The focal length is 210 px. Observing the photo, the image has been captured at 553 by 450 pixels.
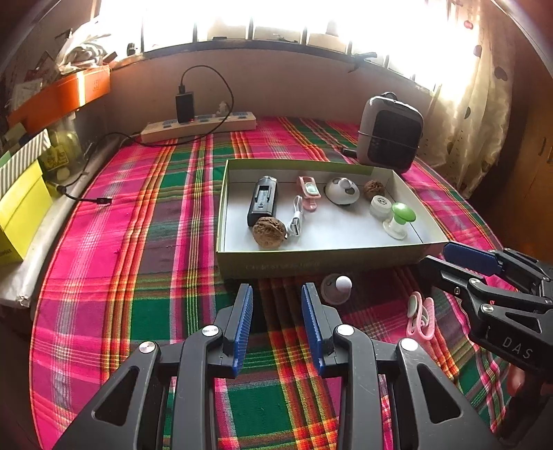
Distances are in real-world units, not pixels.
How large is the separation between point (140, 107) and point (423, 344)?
0.679 meters

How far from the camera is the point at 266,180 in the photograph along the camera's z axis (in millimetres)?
238

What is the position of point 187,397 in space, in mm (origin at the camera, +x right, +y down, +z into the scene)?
(-25, 46, 43)

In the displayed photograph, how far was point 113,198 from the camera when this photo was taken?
0.231 metres

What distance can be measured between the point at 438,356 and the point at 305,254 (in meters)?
0.161

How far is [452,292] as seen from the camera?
95 millimetres

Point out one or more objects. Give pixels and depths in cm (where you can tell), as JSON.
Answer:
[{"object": "round white gadget", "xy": [342, 192], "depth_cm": 24.8}, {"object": "white ball", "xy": [340, 286], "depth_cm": 14.5}, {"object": "small white jar", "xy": [380, 207], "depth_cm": 23.6}, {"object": "walnut", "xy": [269, 233], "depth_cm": 18.3}, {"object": "white USB cable", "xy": [296, 222]}, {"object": "shallow green-edged box", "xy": [321, 258], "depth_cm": 16.3}]

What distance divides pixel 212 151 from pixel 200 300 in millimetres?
269

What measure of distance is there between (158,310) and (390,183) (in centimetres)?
33.3

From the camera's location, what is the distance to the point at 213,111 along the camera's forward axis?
463 millimetres

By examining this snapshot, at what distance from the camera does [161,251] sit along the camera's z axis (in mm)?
185

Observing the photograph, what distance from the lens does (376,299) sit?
0.170 meters

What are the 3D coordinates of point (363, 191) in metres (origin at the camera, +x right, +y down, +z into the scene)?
(0.118, -0.059, 0.267)

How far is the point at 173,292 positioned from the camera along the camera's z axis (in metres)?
0.158

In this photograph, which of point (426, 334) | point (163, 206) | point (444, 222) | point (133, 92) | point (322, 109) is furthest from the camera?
point (322, 109)

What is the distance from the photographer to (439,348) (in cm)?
13.3

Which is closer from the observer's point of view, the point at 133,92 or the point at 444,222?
the point at 444,222

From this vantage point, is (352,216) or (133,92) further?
(133,92)
